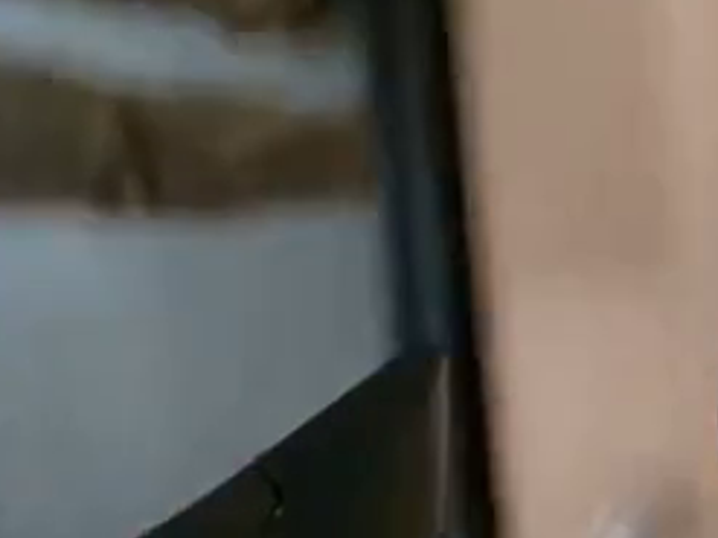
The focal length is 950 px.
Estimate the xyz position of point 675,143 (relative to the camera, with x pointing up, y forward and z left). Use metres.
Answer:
(0.027, 0.193, -0.068)

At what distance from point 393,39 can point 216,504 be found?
0.571 feet

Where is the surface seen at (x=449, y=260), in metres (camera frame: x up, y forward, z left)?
(0.002, 0.230, -0.023)

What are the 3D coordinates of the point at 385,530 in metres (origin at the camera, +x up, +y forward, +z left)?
(-0.020, 0.076, -0.002)

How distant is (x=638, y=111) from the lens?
197 millimetres

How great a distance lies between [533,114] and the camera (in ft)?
0.697

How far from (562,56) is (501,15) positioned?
1.8 centimetres

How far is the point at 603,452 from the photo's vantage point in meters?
0.215

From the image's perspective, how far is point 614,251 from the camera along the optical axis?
0.205 meters

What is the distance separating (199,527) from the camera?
0.067 meters

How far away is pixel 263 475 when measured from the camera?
74mm

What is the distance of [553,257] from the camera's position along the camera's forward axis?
215 millimetres

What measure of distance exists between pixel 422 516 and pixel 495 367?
0.460ft

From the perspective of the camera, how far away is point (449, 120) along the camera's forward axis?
227mm

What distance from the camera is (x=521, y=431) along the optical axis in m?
0.227

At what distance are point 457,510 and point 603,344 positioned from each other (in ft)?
0.200
